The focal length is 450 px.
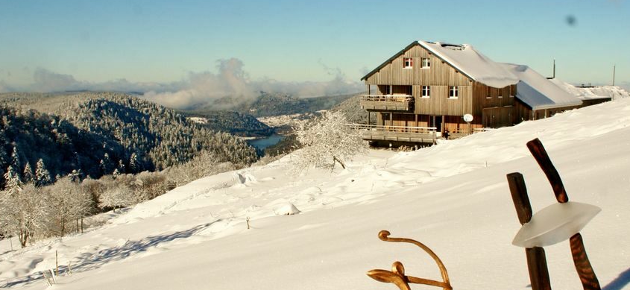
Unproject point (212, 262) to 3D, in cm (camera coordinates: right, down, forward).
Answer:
(-147, 168, 660)

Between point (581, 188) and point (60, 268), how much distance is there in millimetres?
15622

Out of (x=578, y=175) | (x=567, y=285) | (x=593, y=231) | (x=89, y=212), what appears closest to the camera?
(x=567, y=285)

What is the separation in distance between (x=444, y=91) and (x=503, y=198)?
3329 cm

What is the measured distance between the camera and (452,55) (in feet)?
126

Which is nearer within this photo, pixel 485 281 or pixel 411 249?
pixel 485 281

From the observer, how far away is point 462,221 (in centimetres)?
518

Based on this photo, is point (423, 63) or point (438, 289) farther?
point (423, 63)

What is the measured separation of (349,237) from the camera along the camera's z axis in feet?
20.0

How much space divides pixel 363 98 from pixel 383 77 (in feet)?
8.81

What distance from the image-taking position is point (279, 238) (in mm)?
7619

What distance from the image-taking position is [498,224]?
4699mm

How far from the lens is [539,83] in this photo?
48389 millimetres

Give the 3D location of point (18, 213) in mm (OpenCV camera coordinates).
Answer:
(-38764, 8952, 60898)

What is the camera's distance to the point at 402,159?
739 inches

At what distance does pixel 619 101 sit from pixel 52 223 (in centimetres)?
6610

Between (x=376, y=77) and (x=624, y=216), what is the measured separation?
3831cm

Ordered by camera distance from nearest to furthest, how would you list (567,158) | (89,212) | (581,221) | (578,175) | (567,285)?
1. (581,221)
2. (567,285)
3. (578,175)
4. (567,158)
5. (89,212)

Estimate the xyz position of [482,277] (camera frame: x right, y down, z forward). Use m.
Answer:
(1.26, 1.00, 3.38)

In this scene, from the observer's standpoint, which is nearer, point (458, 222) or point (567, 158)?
point (458, 222)

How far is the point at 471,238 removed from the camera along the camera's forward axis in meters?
4.35

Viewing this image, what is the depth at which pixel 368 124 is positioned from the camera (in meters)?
42.4

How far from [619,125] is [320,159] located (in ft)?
70.0
